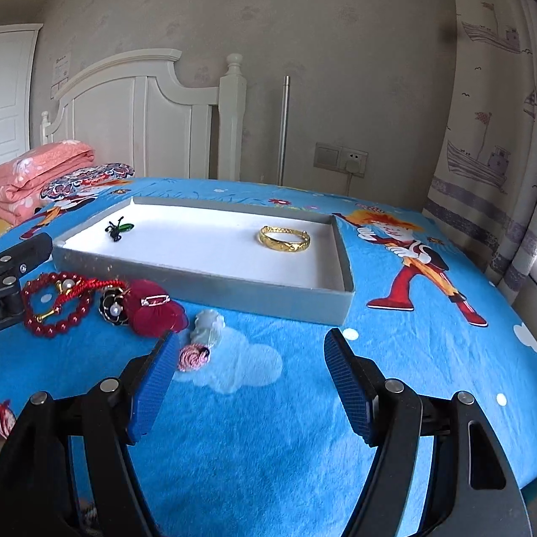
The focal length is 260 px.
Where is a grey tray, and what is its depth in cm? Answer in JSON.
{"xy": [208, 286], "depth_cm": 19.4}
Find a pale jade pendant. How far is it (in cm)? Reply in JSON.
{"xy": [208, 326], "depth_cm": 17.1}
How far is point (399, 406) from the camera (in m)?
0.06
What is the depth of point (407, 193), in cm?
74.0
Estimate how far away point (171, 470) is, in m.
0.09
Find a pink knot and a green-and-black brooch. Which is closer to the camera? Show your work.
Pink knot: pixel (194, 357), depth: about 14.1 cm
Green-and-black brooch: pixel (117, 230), depth: about 30.2 cm
Comparison: 14.1 < 30.2
Closer to the camera: pink knot
